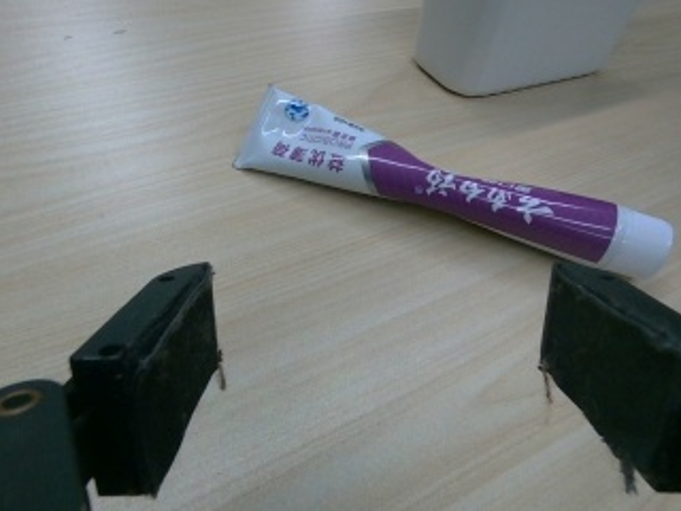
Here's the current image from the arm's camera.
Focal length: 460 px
Give me the depth of the spot at (284, 441). (in centimeters)
14.2

Does the spot at (628, 47) appear closer to the camera than the spot at (213, 245) in this picture?
No

In this picture, how far from the camera is the spot at (158, 429)? (in centimeters)
7.1

Report the point-to-point distance between the tube seen at (447, 192) and the spot at (388, 196). (in centimeters)
2.7

What's the distance to the tube seen at (447, 192) from the camera position? (in centimeters)
19.8

